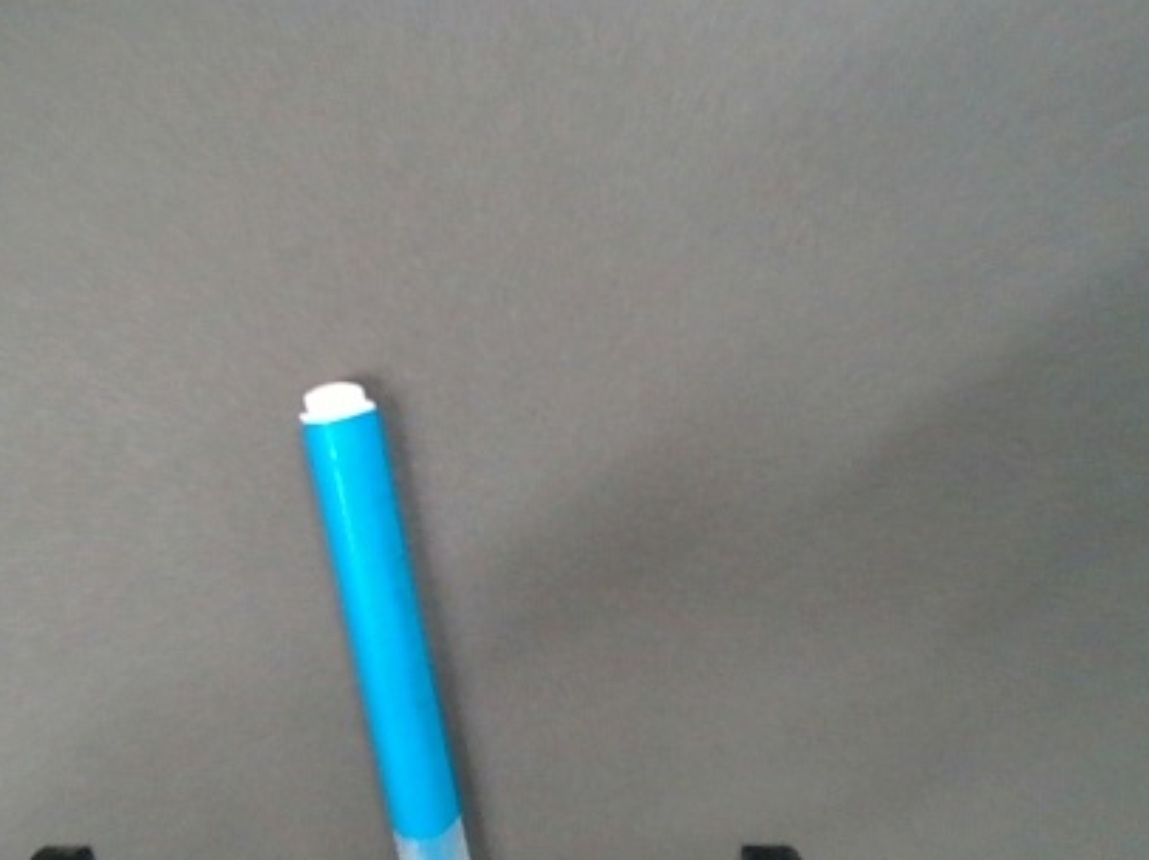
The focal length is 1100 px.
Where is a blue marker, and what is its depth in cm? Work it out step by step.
Position in the image: (343, 437)
Endpoints: (362, 692), (431, 677)
Span in pixels = sqrt((431 - 362)^2 + (692 - 677)^2) = 71 px
True span: about 1.5 cm
Distance from the camera = focal length * true span / span in pixels = 1100 * 1.5 / 71 = 23.2 cm
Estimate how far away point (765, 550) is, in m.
0.231
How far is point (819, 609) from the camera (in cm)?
23.3
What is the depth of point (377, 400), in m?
0.228
